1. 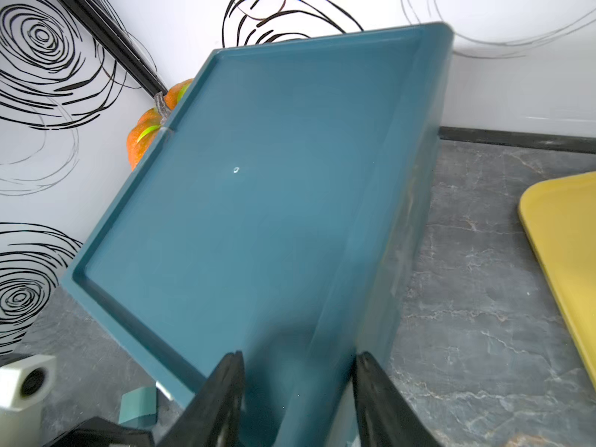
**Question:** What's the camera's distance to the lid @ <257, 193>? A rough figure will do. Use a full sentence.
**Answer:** Looking through the camera, the lid @ <257, 193> is about 134 mm away.

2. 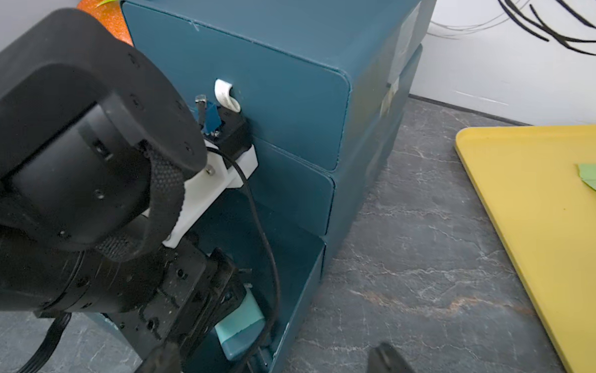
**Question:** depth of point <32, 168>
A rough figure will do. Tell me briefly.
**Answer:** Along the camera's viewing axis, point <32, 168> is 110 mm out.

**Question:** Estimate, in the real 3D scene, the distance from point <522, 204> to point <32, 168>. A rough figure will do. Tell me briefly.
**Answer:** Point <522, 204> and point <32, 168> sit about 463 mm from each other.

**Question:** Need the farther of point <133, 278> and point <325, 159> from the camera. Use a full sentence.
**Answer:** Between point <133, 278> and point <325, 159>, the object deeper in the scene is point <325, 159>.

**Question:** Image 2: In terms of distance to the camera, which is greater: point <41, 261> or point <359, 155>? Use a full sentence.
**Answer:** Of the pair point <41, 261> and point <359, 155>, the one farther out is point <359, 155>.

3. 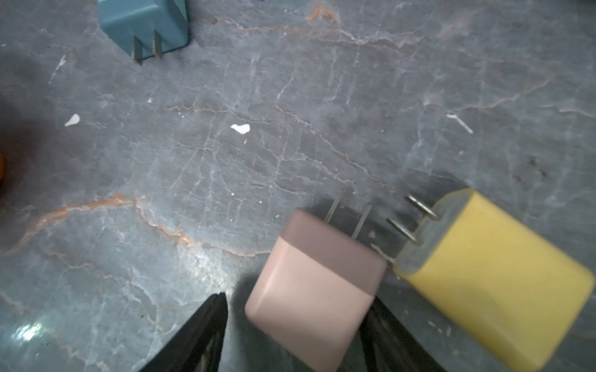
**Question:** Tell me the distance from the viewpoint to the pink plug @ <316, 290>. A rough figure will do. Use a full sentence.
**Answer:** The photo places the pink plug @ <316, 290> at a depth of 77 mm.

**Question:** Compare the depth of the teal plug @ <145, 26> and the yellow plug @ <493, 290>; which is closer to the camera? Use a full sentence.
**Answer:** The nearer to the camera, of the teal plug @ <145, 26> and the yellow plug @ <493, 290>, is the yellow plug.

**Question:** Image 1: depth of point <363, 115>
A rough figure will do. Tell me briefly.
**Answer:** Looking through the camera, point <363, 115> is about 129 mm away.

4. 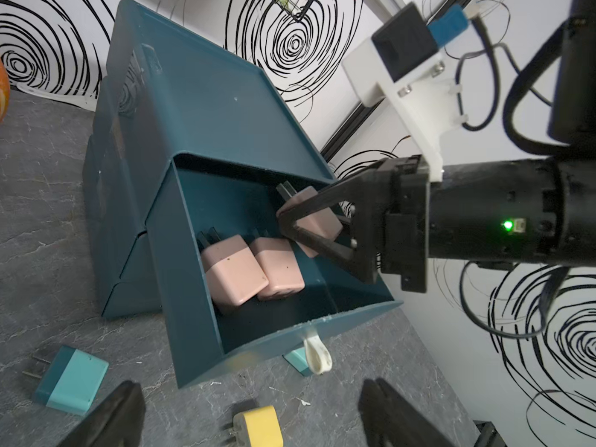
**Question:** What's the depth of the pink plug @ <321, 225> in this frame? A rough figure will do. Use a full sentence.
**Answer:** Along the camera's viewing axis, the pink plug @ <321, 225> is 229 mm out.

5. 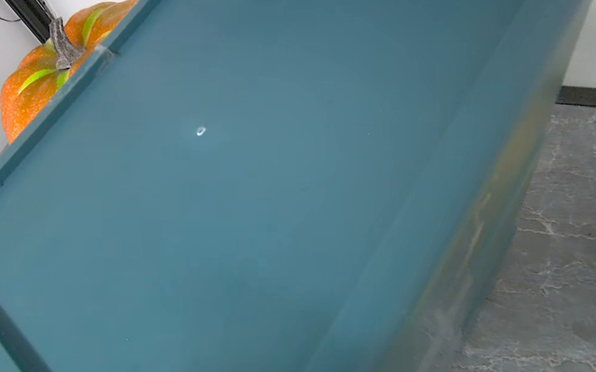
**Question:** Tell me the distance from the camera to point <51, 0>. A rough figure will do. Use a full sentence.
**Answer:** From where the picture was taken, point <51, 0> is about 651 mm away.

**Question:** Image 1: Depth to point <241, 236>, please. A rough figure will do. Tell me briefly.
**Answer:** The range from the camera to point <241, 236> is 127 mm.

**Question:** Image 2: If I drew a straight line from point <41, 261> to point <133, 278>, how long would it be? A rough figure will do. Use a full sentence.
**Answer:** Point <133, 278> lies at a distance from point <41, 261> of about 52 mm.

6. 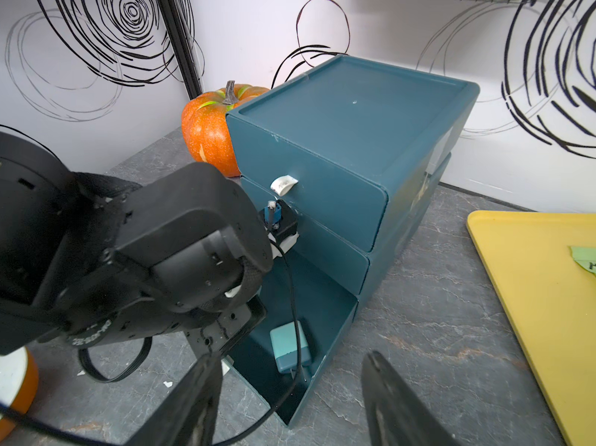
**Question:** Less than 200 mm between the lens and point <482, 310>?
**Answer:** no

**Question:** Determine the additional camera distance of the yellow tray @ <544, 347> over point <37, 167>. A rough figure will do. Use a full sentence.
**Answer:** From the camera, the yellow tray @ <544, 347> is more distant than point <37, 167> by 201 mm.

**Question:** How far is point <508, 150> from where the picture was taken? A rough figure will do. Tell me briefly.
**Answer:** Point <508, 150> sits 457 mm from the camera.

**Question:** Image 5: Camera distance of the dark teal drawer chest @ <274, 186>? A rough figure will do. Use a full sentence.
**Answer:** The photo places the dark teal drawer chest @ <274, 186> at a depth of 124 mm.

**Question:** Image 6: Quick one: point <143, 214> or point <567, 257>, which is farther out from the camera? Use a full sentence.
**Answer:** Between point <567, 257> and point <143, 214>, the object deeper in the scene is point <567, 257>.

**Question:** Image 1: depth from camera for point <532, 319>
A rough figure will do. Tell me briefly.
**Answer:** The distance between the lens and point <532, 319> is 243 mm.

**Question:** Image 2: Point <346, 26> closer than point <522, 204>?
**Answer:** yes

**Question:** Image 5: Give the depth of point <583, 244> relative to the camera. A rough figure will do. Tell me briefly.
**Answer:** The z-distance from the camera to point <583, 244> is 319 mm.

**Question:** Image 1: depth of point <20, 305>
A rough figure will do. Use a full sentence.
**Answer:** From where the picture was taken, point <20, 305> is about 552 mm away.

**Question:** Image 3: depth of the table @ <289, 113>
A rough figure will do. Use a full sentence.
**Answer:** The range from the camera to the table @ <289, 113> is 119 mm.

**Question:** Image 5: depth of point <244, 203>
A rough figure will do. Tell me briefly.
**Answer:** Along the camera's viewing axis, point <244, 203> is 123 mm out.

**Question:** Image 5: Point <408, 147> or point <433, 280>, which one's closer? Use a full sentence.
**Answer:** From the camera's viewpoint, the closer of point <433, 280> and point <408, 147> is point <433, 280>.

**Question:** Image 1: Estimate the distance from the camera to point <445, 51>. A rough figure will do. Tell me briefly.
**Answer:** Point <445, 51> appears at a camera distance of 130 mm.

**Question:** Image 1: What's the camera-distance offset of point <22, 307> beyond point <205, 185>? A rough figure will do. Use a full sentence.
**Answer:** Behind point <205, 185>, at a greater camera distance, sits point <22, 307>, by 403 mm.

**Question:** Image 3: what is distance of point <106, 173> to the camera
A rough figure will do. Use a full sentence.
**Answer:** From where the picture was taken, point <106, 173> is about 128 mm away.

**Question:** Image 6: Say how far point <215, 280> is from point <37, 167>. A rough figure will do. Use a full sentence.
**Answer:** In the real scene, point <215, 280> and point <37, 167> are separated by 97 mm, point to point.

